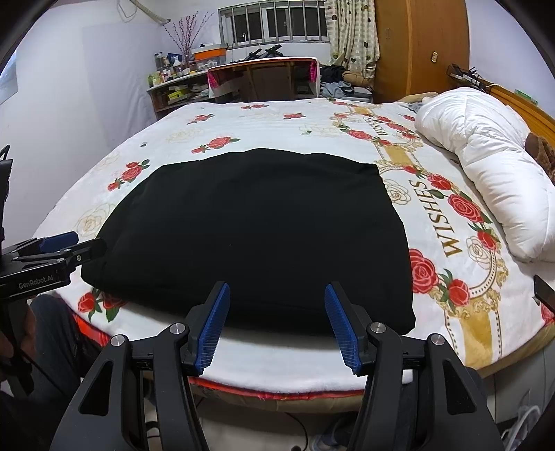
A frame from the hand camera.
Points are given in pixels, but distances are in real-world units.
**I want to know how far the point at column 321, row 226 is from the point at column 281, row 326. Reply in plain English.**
roughly 13.2 centimeters

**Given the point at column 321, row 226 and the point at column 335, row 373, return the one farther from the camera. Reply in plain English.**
The point at column 321, row 226.

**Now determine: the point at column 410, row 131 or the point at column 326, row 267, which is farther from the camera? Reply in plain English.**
Farther: the point at column 410, row 131

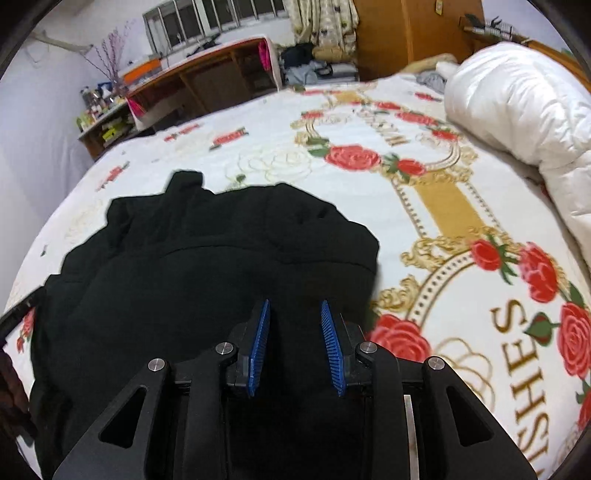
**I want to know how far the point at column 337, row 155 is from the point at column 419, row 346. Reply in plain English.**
roughly 31.9 centimeters

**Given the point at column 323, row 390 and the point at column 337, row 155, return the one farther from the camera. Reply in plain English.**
The point at column 337, row 155.

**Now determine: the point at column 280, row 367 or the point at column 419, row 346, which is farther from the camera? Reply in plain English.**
Farther: the point at column 419, row 346

